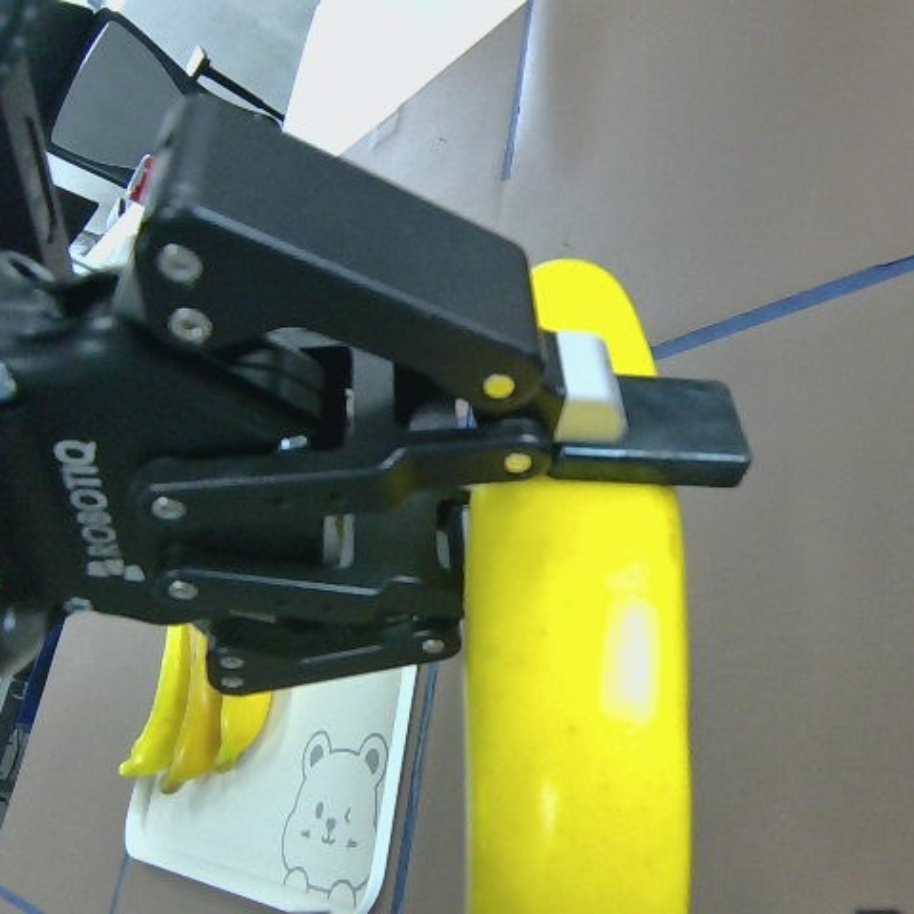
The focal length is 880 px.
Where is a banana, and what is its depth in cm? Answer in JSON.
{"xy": [151, 753], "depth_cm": 74.0}
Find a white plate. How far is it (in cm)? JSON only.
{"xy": [286, 833], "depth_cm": 59.2}
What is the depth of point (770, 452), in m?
0.407
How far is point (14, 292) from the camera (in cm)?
14.9
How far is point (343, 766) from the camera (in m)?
0.570
